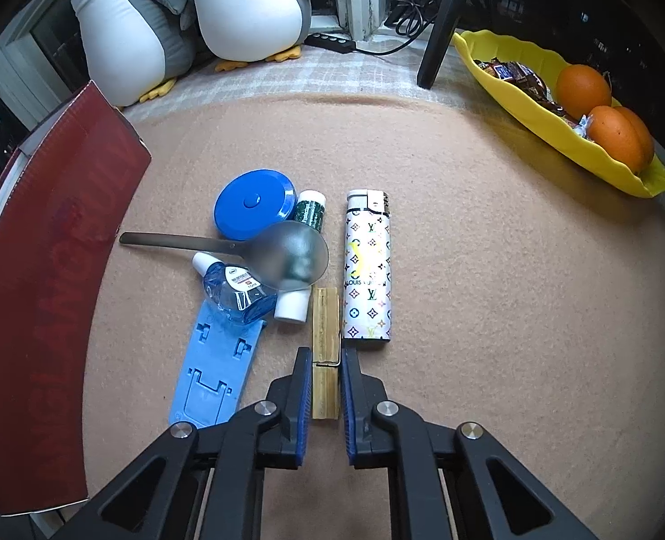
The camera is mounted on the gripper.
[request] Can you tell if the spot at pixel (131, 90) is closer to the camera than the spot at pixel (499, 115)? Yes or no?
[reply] No
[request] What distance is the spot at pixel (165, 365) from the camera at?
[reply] About 5.1 inches
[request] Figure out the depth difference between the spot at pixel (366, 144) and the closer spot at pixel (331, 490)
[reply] About 2.8 inches
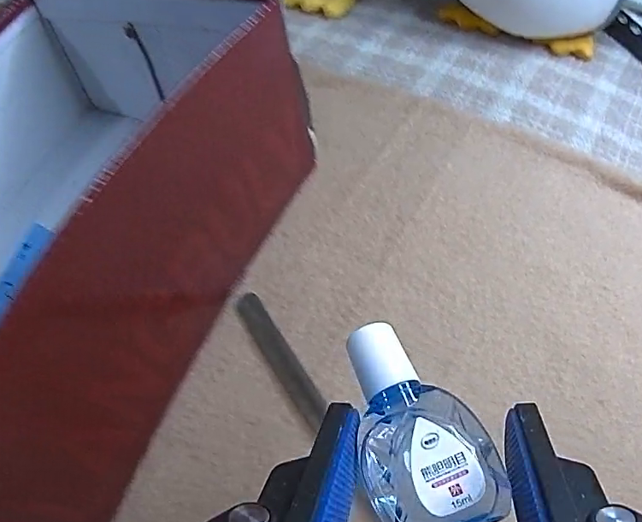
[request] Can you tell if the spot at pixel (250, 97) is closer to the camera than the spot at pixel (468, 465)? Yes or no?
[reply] No
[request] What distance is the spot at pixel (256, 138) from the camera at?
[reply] About 8.4 inches
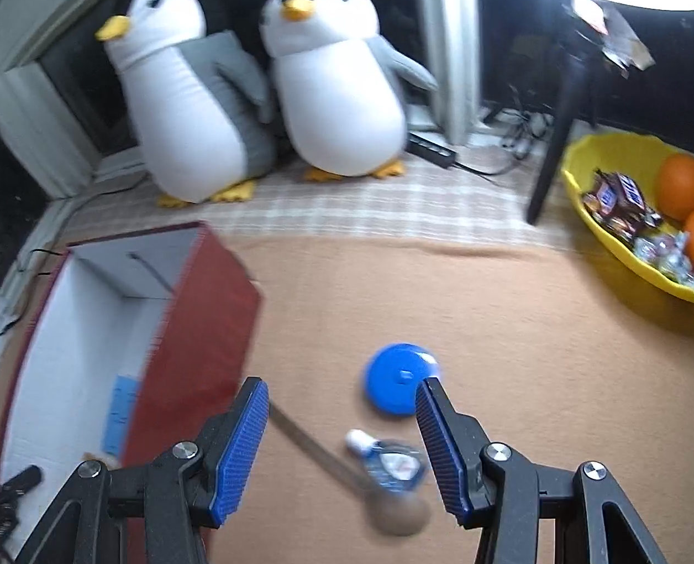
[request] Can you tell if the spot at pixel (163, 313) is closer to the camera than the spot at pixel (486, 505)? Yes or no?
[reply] No
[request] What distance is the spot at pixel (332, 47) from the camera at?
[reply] About 9.5 inches
